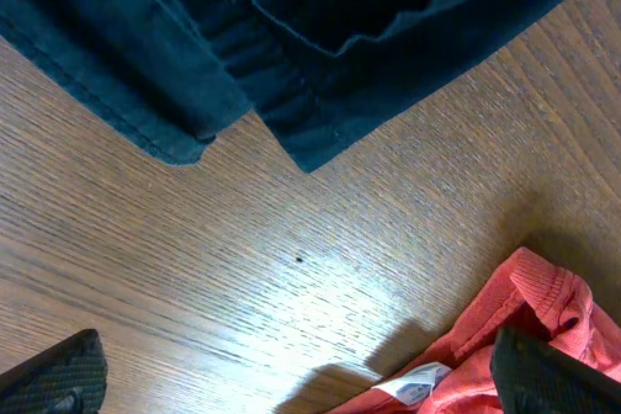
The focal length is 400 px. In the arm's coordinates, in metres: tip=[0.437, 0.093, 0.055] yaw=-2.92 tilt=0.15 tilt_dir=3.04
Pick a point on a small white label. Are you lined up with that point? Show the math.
Small white label: at (408, 387)
Spot straight below the gripper: (275, 216)
Offset right in the image ≈ 0.065 m
Offset up in the image ≈ -0.103 m
Image right, in the arm's axes = (cos(yaw), sin(yaw)) = (cos(-2.92), sin(-2.92)) = (-0.976, -0.220)
Image up, in the arm's axes = (-sin(yaw), cos(yaw)) = (0.220, -0.976)
Move = offset right × image right + offset up × image up = 0.065 × (-0.976, -0.220) + (-0.103) × (0.220, -0.976) = (-0.086, 0.086) m
Goal = tip + move = (0.437, 0.093) + (-0.086, 0.086) = (0.351, 0.179) m
Length of the move = √((-0.086)² + 0.086²) = 0.122 m
Lined up (within 0.02 m)? 0.122 ≥ 0.02, so no
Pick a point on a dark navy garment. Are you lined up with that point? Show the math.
Dark navy garment: at (175, 57)
Spot straight below the gripper: (275, 216)
Offset right in the image ≈ -0.024 m
Offset up in the image ≈ 0.062 m
Image right, in the arm's axes = (cos(yaw), sin(yaw)) = (cos(-2.92), sin(-2.92)) = (-0.976, -0.220)
Image up, in the arm's axes = (-sin(yaw), cos(yaw)) = (0.220, -0.976)
Move = offset right × image right + offset up × image up = -0.024 × (-0.976, -0.220) + 0.062 × (0.220, -0.976) = (0.037, -0.055) m
Goal = tip + move = (0.437, 0.093) + (0.037, -0.055) = (0.474, 0.038) m
Length of the move = √(0.037² + (-0.055)²) = 0.066 m
Lined up (within 0.02 m)? 0.066 ≥ 0.02, so no
